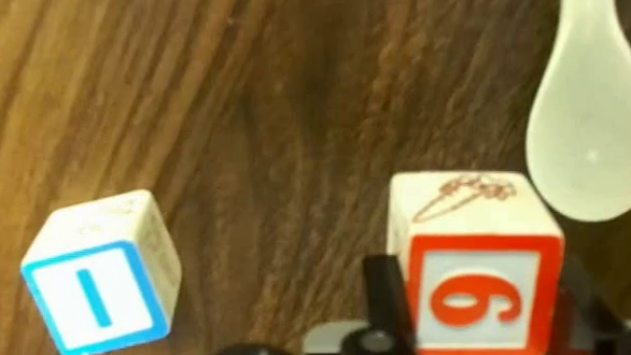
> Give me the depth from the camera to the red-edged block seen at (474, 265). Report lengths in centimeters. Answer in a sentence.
Seen from the camera, the red-edged block seen at (474, 265) lies at a depth of 15.2 centimeters.
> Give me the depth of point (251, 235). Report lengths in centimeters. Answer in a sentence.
Seen from the camera, point (251, 235) lies at a depth of 22.5 centimeters.
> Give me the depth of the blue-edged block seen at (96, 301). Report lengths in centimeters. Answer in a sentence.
Seen from the camera, the blue-edged block seen at (96, 301) lies at a depth of 19.5 centimeters.
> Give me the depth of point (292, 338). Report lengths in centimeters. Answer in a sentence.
Seen from the camera, point (292, 338) lies at a depth of 23.8 centimeters.
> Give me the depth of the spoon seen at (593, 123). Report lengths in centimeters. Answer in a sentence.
Seen from the camera, the spoon seen at (593, 123) lies at a depth of 21.3 centimeters.
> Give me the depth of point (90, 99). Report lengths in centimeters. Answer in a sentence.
Seen from the camera, point (90, 99) lies at a depth of 20.9 centimeters.
